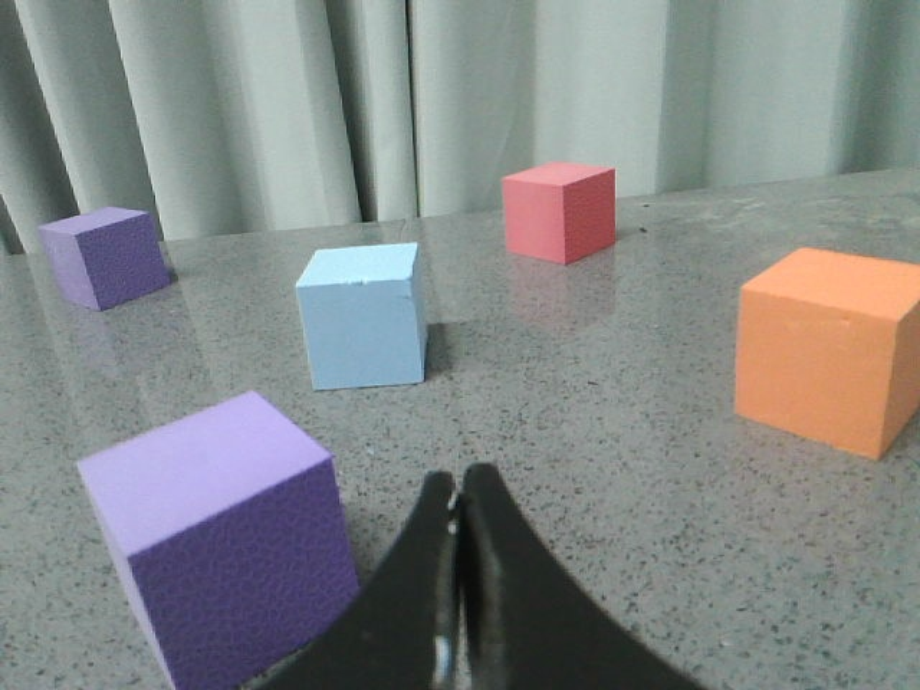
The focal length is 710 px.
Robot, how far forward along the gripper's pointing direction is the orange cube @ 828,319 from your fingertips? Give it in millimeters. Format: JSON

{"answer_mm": 162}

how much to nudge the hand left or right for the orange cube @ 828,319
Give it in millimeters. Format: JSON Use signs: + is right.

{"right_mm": 140}

